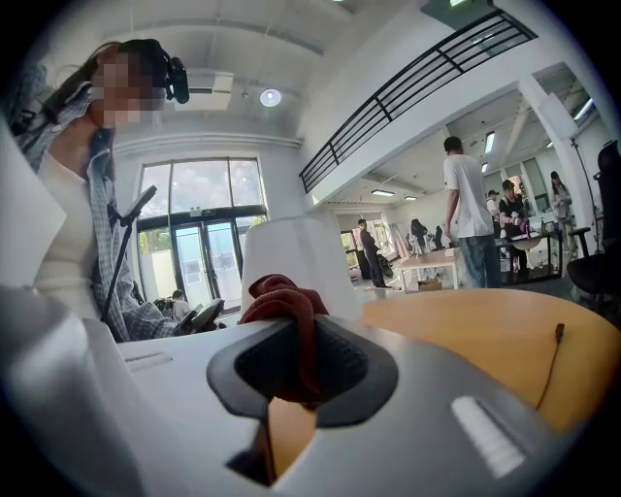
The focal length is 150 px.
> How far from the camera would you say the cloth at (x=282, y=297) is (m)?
0.10 metres
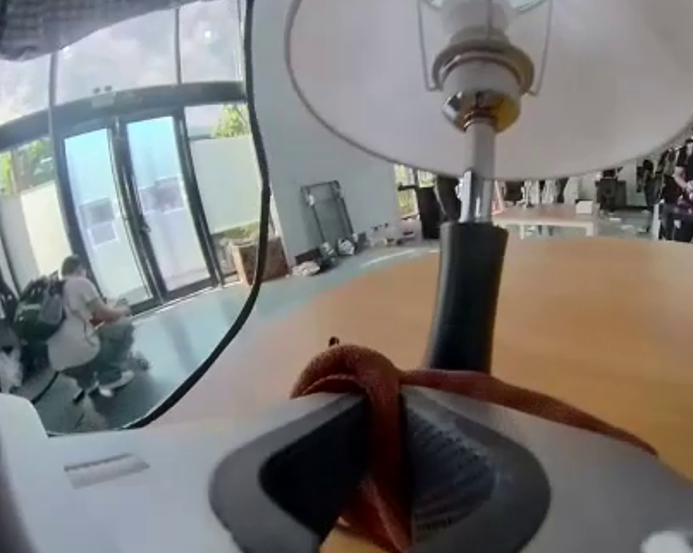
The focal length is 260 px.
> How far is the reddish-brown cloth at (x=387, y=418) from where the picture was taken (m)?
0.10 metres
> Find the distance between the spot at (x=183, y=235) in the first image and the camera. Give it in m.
3.00 metres
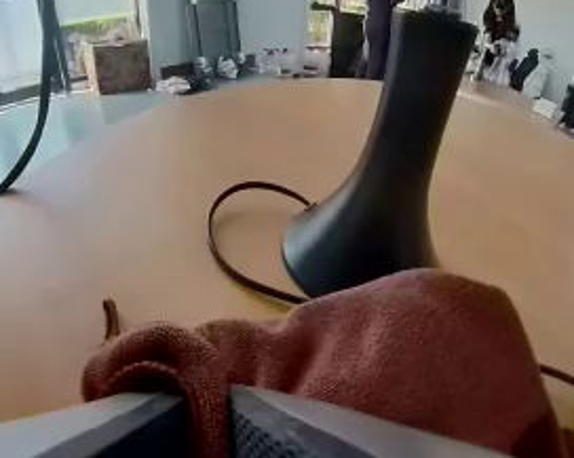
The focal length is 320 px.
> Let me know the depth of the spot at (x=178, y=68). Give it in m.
3.15 metres
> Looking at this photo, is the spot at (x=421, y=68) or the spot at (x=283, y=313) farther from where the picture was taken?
the spot at (x=283, y=313)
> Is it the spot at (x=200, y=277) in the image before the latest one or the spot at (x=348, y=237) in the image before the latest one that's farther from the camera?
the spot at (x=348, y=237) in the image before the latest one
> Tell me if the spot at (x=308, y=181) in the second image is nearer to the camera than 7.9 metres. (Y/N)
Y
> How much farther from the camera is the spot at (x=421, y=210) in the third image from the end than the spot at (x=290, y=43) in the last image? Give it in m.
1.03 metres
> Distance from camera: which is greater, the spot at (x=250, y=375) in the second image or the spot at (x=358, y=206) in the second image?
the spot at (x=358, y=206) in the second image
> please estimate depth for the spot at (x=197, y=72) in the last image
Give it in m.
3.19 metres
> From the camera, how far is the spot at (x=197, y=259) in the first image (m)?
3.07 metres
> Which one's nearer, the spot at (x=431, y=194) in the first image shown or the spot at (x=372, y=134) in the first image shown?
the spot at (x=372, y=134) in the first image shown
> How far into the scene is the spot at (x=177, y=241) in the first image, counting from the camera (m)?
2.89 metres
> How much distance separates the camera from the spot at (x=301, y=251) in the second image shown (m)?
3.70 metres
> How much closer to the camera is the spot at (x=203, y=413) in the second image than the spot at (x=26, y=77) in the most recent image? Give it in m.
2.14 metres
